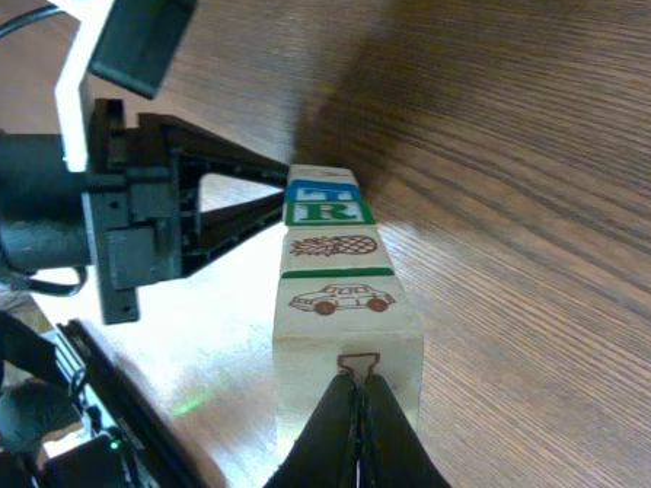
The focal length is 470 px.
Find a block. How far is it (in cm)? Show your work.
Location: (348, 325)
Edges: (275, 364), (422, 360)
Apparent size = √((422 − 275)² + (364 − 360)²) = 147 px
Actual size ≈ 2.9 cm
Distance = focal length × actual size / apparent size = 470 × 2.9 / 147 = 9.3 cm
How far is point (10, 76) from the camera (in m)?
0.570
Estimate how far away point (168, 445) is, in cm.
43.3
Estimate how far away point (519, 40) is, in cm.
17.1
